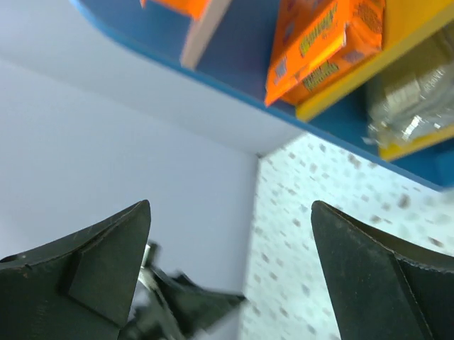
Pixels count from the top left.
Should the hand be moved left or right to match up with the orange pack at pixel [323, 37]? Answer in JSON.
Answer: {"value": "right"}
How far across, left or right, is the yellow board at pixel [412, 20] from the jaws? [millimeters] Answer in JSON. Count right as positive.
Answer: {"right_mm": 129}
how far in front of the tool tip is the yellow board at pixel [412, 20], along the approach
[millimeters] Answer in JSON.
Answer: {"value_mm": 127}
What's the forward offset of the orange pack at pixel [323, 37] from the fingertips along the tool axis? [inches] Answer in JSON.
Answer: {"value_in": 5.3}
